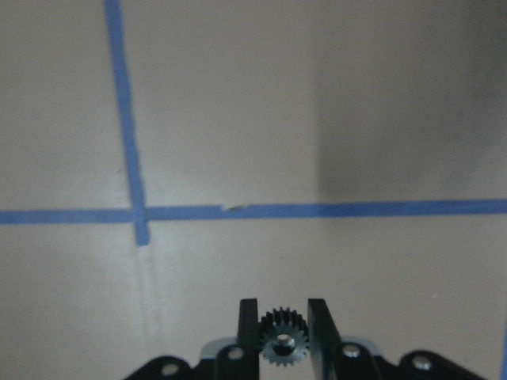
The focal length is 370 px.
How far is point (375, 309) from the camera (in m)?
0.246
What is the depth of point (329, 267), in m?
0.240
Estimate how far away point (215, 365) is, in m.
0.108
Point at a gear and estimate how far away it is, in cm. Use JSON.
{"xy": [283, 328], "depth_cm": 15.1}
